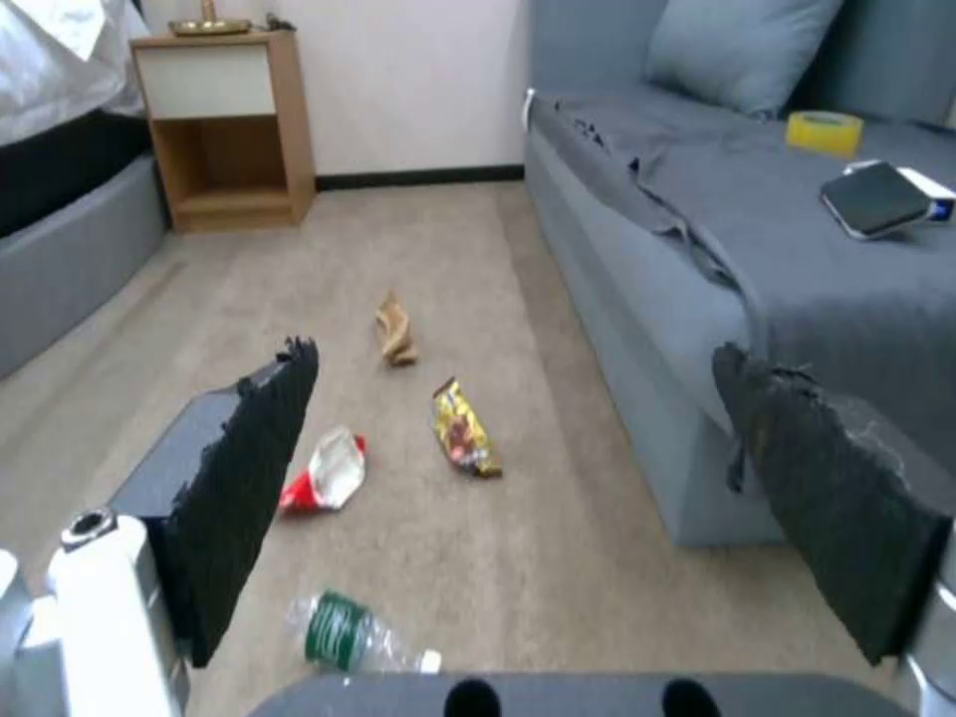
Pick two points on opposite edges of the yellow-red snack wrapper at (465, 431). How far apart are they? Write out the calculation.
True span ≈ 7.2 cm
Edges: (442, 445), (480, 424)
Apparent span = √((480 − 442)² + (445 − 424)²) = 43 px
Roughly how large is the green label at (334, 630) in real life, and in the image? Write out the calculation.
True span ≈ 5.3 cm
Edges: (310, 622), (356, 638)
Apparent span = √((356 − 310)² + (638 − 622)²) = 49 px
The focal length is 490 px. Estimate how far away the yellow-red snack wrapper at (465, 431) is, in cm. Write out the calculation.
Distance from the camera = focal length × true span / apparent span = 490 × 7.2 / 43 = 82.0 cm
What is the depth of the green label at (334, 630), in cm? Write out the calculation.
Distance from the camera = focal length × true span / apparent span = 490 × 5.3 / 49 = 53.0 cm
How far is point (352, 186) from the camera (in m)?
1.897
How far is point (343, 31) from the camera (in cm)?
169.0
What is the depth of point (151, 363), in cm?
103.1
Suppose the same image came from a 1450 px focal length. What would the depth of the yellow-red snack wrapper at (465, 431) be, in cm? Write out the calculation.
Distance from the camera = focal length × true span / apparent span = 1450 × 7.2 / 43 = 242.8 cm
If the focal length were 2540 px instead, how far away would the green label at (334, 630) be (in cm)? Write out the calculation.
Distance from the camera = focal length × true span / apparent span = 2540 × 5.3 / 49 = 274.7 cm
